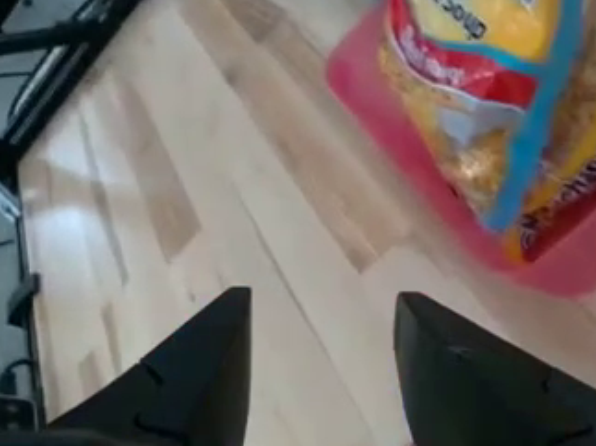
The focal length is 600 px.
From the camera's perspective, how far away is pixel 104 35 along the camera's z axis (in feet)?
2.48

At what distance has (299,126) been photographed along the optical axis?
453mm

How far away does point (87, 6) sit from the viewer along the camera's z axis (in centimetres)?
84.1

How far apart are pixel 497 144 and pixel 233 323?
0.582 ft

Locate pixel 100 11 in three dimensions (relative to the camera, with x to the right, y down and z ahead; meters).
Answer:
(-0.254, -0.272, 0.755)

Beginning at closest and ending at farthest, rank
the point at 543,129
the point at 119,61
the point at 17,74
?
1. the point at 543,129
2. the point at 119,61
3. the point at 17,74

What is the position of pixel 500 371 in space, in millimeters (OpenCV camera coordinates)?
(25, 18, 75)

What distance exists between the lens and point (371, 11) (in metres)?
0.34

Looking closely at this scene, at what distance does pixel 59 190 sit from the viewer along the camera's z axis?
68.8 centimetres

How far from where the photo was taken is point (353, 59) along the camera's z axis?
0.35 metres

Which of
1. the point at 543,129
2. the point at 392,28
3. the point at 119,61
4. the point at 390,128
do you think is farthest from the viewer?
the point at 119,61

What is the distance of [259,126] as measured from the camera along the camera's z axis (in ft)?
1.59

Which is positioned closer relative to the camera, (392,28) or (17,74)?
(392,28)

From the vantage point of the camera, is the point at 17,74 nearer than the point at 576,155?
No

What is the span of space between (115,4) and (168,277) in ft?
1.40

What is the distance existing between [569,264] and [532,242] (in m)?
0.02

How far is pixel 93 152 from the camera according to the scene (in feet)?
2.20

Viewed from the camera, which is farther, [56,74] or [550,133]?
[56,74]

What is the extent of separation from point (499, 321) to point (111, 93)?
0.55 m

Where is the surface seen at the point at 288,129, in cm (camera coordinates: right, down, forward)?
(-0.8, -7.1, 45.9)

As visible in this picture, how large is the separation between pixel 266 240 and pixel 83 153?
13.81 inches

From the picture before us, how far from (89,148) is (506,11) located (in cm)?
56.9

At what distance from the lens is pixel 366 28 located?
34.6 centimetres
